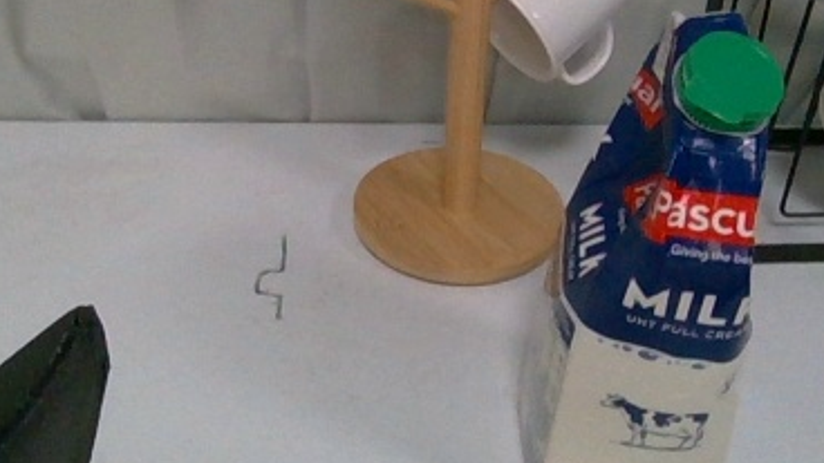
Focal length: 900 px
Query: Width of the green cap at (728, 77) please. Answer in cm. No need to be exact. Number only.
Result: 3
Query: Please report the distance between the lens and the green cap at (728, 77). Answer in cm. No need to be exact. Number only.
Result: 28
